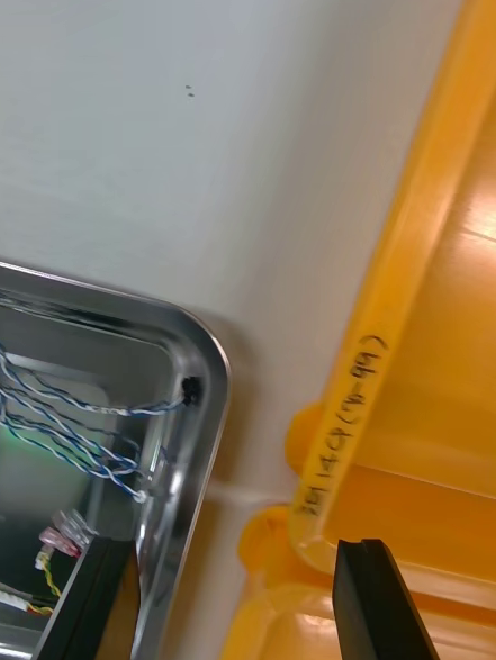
Of point (47, 435) and point (222, 84), nearest the camera position is point (222, 84).
Of point (309, 529) and point (264, 137), nearest the camera position is point (309, 529).
Of point (485, 182) and point (231, 476), nearest the camera position is point (485, 182).
Seen from the camera, point (134, 427) lies at a depth of twenty-four centimetres.
Point (485, 182) lies at a distance from point (231, 476) of about twenty centimetres.
